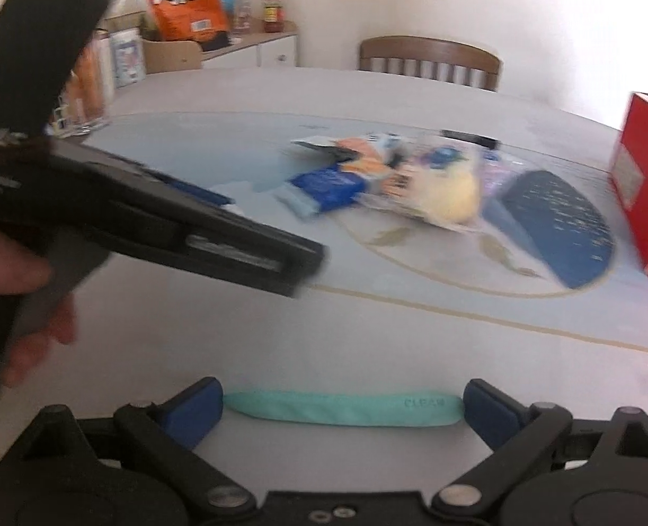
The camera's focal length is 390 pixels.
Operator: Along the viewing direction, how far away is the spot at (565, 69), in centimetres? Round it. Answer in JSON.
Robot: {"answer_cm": 103}
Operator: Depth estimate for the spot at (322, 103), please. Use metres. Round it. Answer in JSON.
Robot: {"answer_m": 0.51}
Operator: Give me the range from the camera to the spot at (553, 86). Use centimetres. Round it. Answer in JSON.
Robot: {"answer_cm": 108}
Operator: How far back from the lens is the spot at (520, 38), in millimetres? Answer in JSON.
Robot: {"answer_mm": 1032}
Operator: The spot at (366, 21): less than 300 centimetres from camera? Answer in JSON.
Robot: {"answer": true}
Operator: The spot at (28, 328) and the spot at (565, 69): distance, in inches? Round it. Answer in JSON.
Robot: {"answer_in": 58}
